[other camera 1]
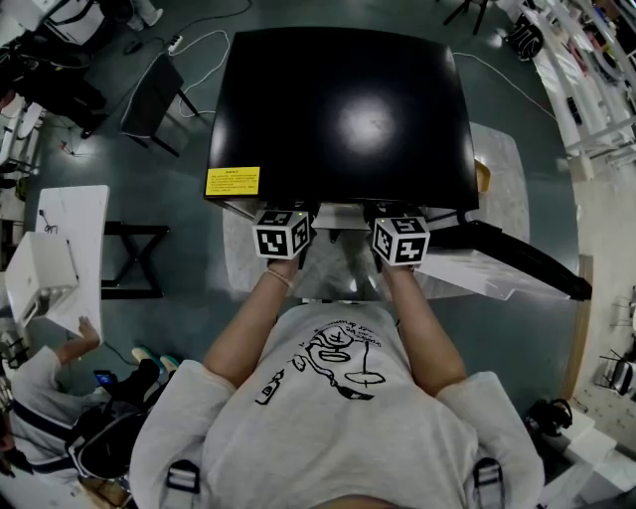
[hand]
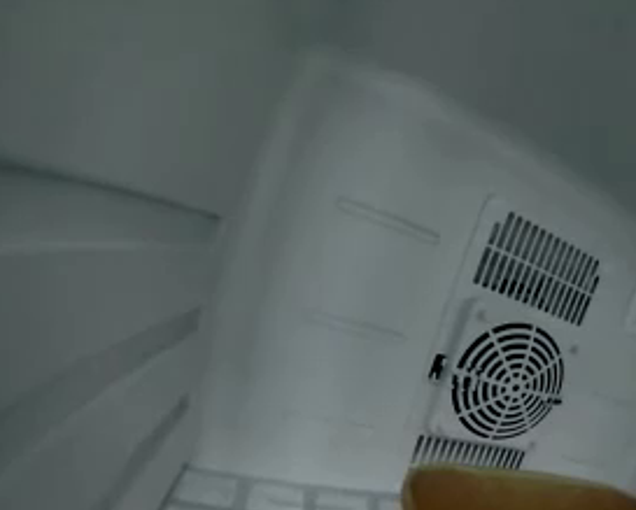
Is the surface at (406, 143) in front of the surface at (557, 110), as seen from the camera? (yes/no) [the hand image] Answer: no
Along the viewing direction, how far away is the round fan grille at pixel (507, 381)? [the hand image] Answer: roughly 177mm
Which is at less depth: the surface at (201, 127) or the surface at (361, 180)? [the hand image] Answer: the surface at (201, 127)
